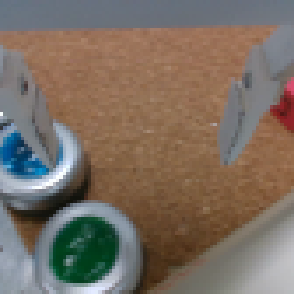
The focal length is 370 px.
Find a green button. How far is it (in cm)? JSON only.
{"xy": [85, 250], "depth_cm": 22.2}
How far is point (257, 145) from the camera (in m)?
0.306
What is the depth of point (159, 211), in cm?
27.7
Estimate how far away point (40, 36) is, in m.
0.382
